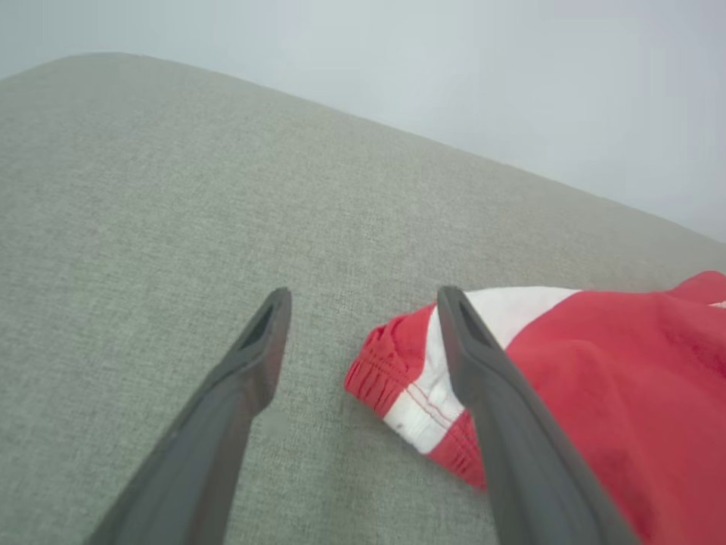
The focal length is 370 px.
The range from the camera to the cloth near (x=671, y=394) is 166 mm.
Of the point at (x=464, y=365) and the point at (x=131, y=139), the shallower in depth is the point at (x=464, y=365).
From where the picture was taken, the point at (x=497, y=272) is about 243 mm away.
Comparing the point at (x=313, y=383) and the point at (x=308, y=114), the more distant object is the point at (x=308, y=114).
